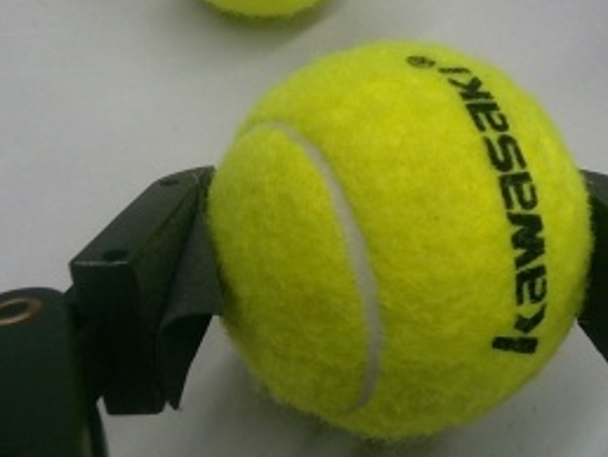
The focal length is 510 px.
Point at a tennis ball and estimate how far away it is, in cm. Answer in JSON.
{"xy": [399, 199], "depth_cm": 5.8}
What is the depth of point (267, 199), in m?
0.063
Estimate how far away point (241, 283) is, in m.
0.068
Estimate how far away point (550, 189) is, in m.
0.065
